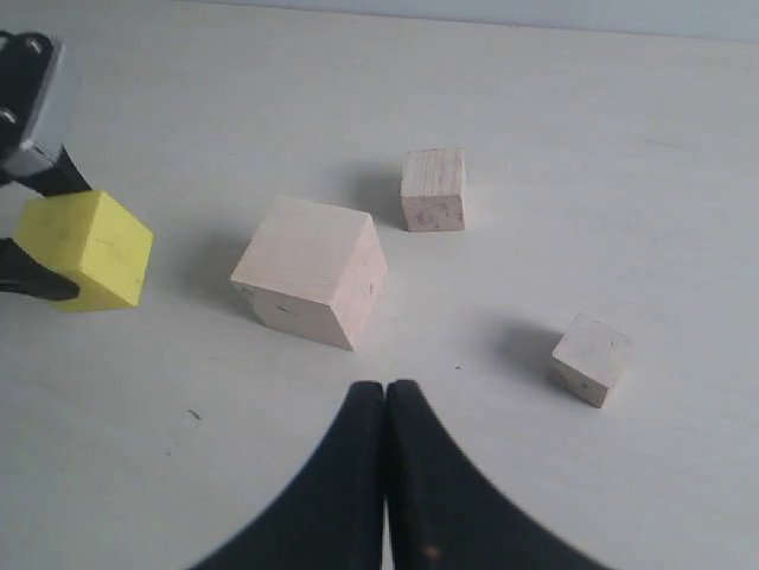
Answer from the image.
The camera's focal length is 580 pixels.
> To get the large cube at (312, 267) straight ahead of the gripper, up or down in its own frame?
down
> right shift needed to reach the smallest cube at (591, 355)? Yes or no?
Yes
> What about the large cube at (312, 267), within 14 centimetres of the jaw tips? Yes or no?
No
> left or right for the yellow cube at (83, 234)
left
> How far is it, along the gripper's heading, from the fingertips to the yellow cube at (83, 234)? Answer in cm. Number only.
27.7
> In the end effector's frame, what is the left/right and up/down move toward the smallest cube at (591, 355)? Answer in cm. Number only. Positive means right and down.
(13.9, 11.5)
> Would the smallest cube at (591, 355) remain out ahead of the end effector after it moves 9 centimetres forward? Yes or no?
Yes
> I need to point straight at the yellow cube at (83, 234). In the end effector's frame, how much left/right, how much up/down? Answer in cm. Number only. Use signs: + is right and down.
(-19.5, 4.7)
